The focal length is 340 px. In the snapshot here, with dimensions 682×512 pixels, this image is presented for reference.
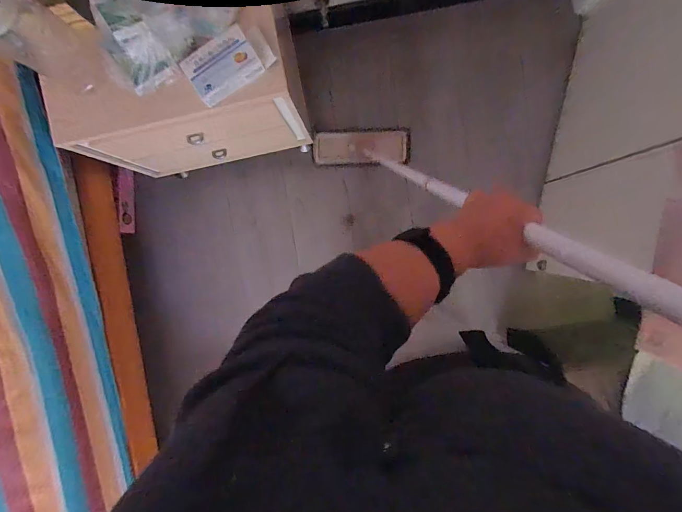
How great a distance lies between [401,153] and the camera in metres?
1.114

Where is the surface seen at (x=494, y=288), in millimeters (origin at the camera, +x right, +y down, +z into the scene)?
(490, 104, 1084)

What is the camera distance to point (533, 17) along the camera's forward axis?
985 millimetres

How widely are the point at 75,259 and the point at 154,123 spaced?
1.289 feet

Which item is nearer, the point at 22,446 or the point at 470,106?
the point at 22,446

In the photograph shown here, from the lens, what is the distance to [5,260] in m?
0.694

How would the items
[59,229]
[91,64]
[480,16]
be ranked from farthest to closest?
[480,16]
[59,229]
[91,64]

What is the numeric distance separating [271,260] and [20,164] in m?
0.658

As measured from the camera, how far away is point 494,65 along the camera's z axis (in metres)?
1.059

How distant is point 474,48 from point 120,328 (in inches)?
51.78

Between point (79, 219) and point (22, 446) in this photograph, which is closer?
point (22, 446)

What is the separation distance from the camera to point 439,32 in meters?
1.067

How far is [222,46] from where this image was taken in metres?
0.647

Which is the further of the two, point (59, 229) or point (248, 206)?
point (248, 206)

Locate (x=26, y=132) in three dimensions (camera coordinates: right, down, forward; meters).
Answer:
(-0.667, -0.262, 0.721)

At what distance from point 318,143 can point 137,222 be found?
2.290 ft

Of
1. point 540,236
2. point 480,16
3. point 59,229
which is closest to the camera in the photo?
point 540,236

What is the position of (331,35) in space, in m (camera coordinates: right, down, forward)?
(-0.030, -0.689, 1.062)

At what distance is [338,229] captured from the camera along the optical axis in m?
1.174

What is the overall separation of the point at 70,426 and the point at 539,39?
158.3 centimetres

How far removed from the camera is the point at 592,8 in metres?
0.953

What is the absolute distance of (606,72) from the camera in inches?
38.21

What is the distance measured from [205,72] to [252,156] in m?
0.451
